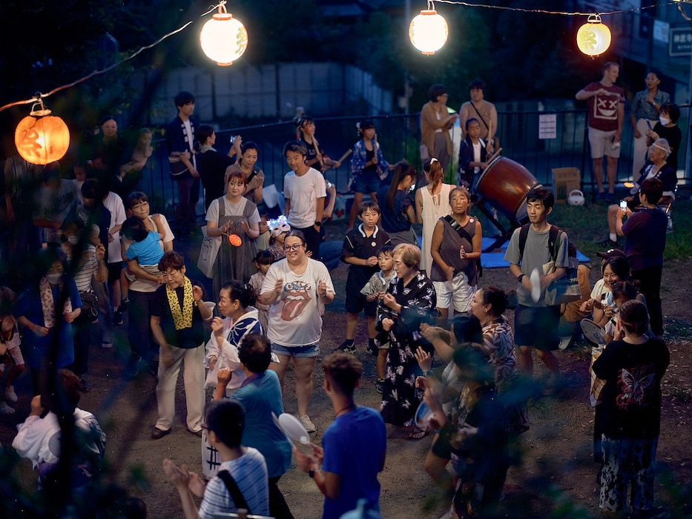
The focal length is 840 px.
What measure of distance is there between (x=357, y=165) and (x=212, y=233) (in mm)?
3644

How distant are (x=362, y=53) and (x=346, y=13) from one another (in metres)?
3.85

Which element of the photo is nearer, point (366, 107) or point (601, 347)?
point (601, 347)

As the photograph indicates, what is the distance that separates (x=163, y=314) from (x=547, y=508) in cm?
420

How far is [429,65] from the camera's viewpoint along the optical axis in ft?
66.5

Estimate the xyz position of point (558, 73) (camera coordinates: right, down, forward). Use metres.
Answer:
(5.26, -4.61, 20.84)

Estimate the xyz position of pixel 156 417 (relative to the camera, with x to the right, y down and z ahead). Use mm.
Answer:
(-1480, 1234, 6574)

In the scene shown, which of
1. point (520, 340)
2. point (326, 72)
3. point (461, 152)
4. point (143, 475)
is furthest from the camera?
point (326, 72)

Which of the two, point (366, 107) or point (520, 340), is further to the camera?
point (366, 107)

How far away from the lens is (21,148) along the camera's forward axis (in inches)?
225

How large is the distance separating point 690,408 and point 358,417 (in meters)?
3.98

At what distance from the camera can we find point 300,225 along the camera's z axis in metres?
8.53

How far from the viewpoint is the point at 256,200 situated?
8.57 metres

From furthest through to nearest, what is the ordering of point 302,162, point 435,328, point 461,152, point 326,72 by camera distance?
point 326,72, point 461,152, point 302,162, point 435,328

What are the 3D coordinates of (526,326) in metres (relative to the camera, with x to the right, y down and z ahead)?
(1.28, 0.47, 5.94)

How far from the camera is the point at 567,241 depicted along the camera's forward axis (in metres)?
6.50

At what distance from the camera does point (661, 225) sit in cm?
696

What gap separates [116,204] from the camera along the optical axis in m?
7.79

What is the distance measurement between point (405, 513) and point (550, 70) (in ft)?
56.8

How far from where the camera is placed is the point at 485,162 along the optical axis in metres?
10.7

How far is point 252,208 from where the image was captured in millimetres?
7480

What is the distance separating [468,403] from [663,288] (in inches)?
308
